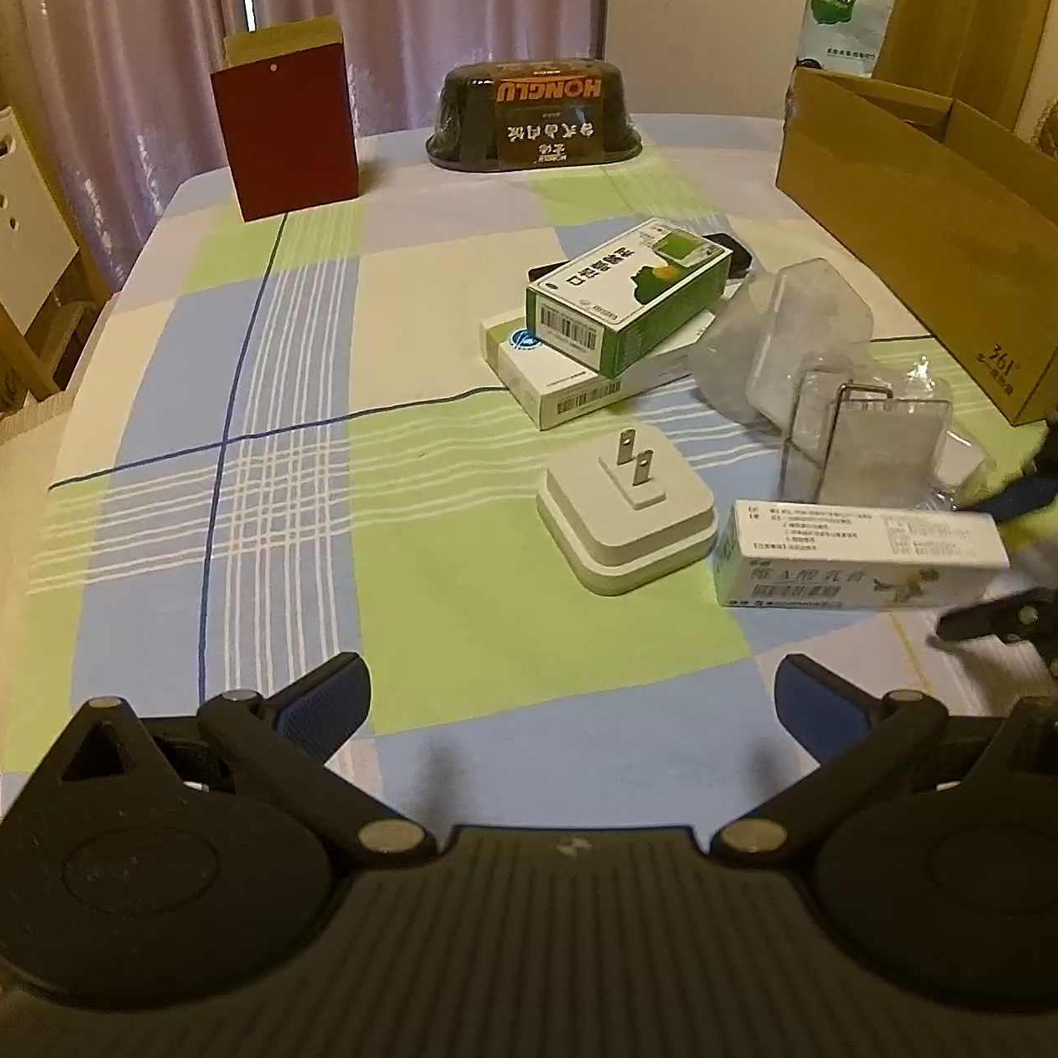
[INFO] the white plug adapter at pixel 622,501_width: 6.3 cm
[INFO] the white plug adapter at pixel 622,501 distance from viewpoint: 24.1 cm
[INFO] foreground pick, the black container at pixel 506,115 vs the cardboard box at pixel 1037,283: the cardboard box
